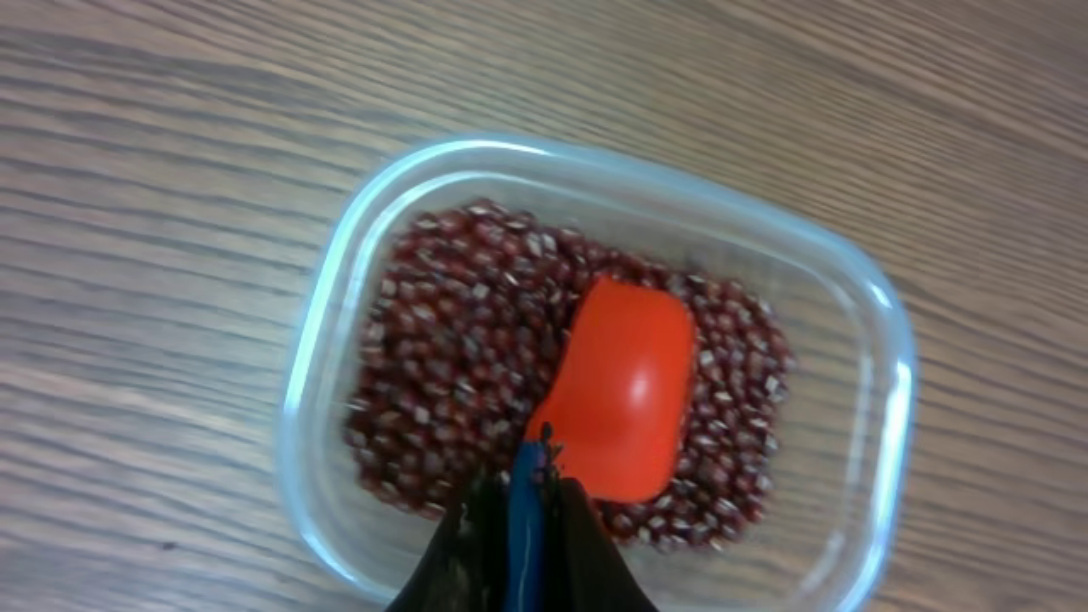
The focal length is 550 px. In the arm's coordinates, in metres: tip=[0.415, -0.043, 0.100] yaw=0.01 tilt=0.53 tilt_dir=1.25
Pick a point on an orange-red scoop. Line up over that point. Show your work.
Orange-red scoop: at (614, 407)
Going straight down, the gripper lands at: (499, 441)
Gap right in the image ≈ 0.026 m
Gap up in the image ≈ 0.012 m
Image right, in the arm's axes = (cos(yaw), sin(yaw)) = (cos(0.01), sin(0.01)) = (1.000, 0.010)
Image up, in the arm's axes = (-sin(yaw), cos(yaw)) = (-0.010, 1.000)
Move = gap right * image right + gap up * image up = 0.026 * (1.000, 0.010) + 0.012 * (-0.010, 1.000) = (0.026, 0.012) m
Goal = tip + move = (0.415, -0.043) + (0.026, 0.012) = (0.441, -0.031) m
Length of the move = sqrt(0.026^2 + 0.012^2) = 0.029 m
Lined up to begin with (within 0.02 m)? 0.029 >= 0.02, so no
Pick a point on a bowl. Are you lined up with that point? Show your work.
Bowl: at (806, 561)
Going straight down, the gripper lands at: (499, 441)
Gap right in the image ≈ 0.128 m
Gap up in the image ≈ -0.058 m
Image right, in the arm's axes = (cos(yaw), sin(yaw)) = (cos(0.01), sin(0.01)) = (1.000, 0.010)
Image up, in the arm's axes = (-sin(yaw), cos(yaw)) = (-0.010, 1.000)
Move = gap right * image right + gap up * image up = 0.128 * (1.000, 0.010) + (-0.058) * (-0.010, 1.000) = (0.129, -0.057) m
Goal = tip + move = (0.415, -0.043) + (0.129, -0.057) = (0.544, -0.100) m
Length of the move = sqrt(0.129^2 + (-0.057)^2) = 0.141 m
Lined up (within 0.02 m)? 0.141 >= 0.02, so no
